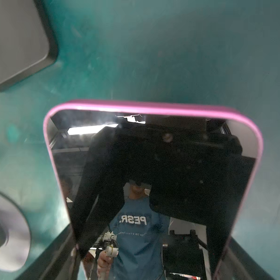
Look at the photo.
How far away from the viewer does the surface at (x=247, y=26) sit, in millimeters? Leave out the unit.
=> 81
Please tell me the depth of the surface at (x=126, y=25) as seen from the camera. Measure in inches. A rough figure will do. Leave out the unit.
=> 4
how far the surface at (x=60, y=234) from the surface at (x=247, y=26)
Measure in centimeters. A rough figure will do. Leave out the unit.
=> 13
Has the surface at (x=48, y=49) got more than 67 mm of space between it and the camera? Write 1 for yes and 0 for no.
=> 1
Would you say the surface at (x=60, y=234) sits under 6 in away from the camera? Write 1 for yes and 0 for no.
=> 1
